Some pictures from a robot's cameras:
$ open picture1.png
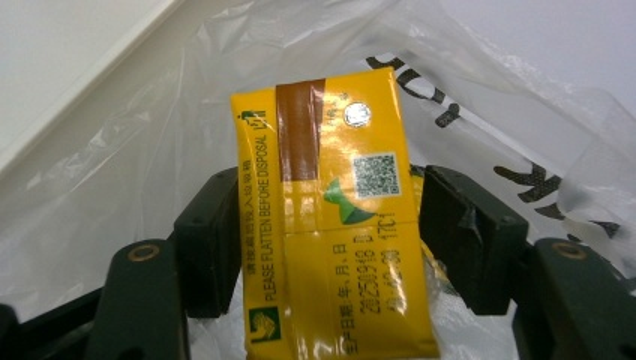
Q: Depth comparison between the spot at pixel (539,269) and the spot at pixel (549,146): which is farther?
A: The more distant is the spot at pixel (549,146).
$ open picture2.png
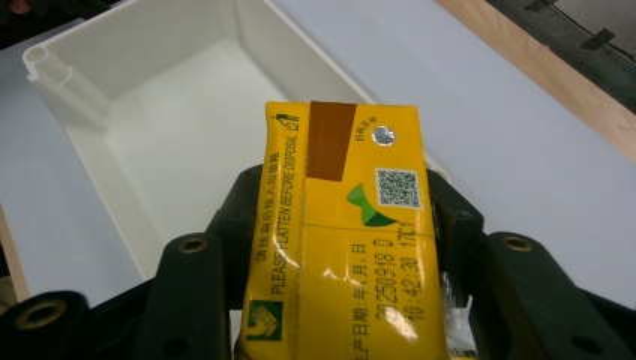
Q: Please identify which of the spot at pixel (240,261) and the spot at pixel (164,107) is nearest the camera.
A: Pretty sure it's the spot at pixel (240,261).
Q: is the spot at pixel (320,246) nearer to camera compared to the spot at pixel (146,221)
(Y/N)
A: Y
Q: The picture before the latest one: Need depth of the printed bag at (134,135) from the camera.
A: Around 0.126 meters.
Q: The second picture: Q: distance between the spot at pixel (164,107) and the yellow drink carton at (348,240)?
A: Close to 0.316 meters.
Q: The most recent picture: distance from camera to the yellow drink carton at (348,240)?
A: Roughly 0.075 meters from the viewpoint.
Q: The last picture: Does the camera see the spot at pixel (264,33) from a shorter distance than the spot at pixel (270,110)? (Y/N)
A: N
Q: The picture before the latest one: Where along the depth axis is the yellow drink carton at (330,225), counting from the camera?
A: I'd estimate 0.069 meters.
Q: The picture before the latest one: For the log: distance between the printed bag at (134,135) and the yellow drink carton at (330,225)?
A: My estimate is 0.097 meters.
